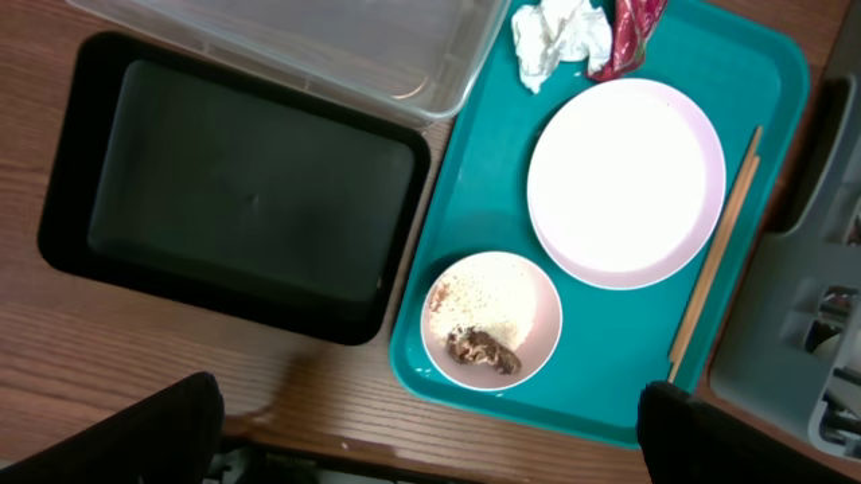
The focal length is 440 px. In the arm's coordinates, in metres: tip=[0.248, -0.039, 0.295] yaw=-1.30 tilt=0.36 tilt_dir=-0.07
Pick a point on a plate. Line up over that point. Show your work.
Plate: pixel (626, 186)
Where the gripper would land: (389, 241)
Offset right in the image ≈ 0.218 m
Offset up in the image ≈ 0.052 m
Image right, in the arm's axes = (cos(yaw), sin(yaw)) = (cos(-1.30), sin(-1.30)) = (0.267, -0.964)
Image up, in the arm's axes = (-sin(yaw), cos(yaw)) = (0.964, 0.267)
Move = offset right * image right + offset up * image up = 0.218 * (0.267, -0.964) + 0.052 * (0.964, 0.267) = (0.108, -0.196) m
New position = tip + move = (0.248, -0.039) + (0.108, -0.196) = (0.356, -0.235) m
Length of the move = sqrt(0.108^2 + (-0.196)^2) = 0.224 m
Lined up before moving (within 0.02 m)? 0.224 >= 0.02, so no
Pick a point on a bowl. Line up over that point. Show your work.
Bowl: pixel (476, 377)
Where the gripper would land: (389, 241)
Offset right in the image ≈ 0.075 m
Offset up in the image ≈ -0.117 m
Image right, in the arm's axes = (cos(yaw), sin(yaw)) = (cos(-1.30), sin(-1.30)) = (0.267, -0.964)
Image up, in the arm's axes = (-sin(yaw), cos(yaw)) = (0.964, 0.267)
Move = offset right * image right + offset up * image up = 0.075 * (0.267, -0.964) + (-0.117) * (0.964, 0.267) = (-0.093, -0.104) m
New position = tip + move = (0.248, -0.039) + (-0.093, -0.104) = (0.155, -0.143) m
Length of the move = sqrt((-0.093)^2 + (-0.104)^2) = 0.140 m
Lined up before moving (within 0.02 m)? 0.140 >= 0.02, so no
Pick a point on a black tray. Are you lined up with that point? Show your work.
Black tray: pixel (234, 188)
Where the gripper would land: (389, 241)
Offset right in the image ≈ -0.132 m
Offset up in the image ≈ 0.046 m
Image right, in the arm's axes = (cos(yaw), sin(yaw)) = (cos(-1.30), sin(-1.30)) = (0.267, -0.964)
Image up, in the arm's axes = (-sin(yaw), cos(yaw)) = (0.964, 0.267)
Move = offset right * image right + offset up * image up = -0.132 * (0.267, -0.964) + 0.046 * (0.964, 0.267) = (0.009, 0.140) m
New position = tip + move = (0.248, -0.039) + (0.009, 0.140) = (0.257, 0.101) m
Length of the move = sqrt(0.009^2 + 0.140^2) = 0.140 m
Lined up (within 0.02 m)? 0.140 >= 0.02, so no
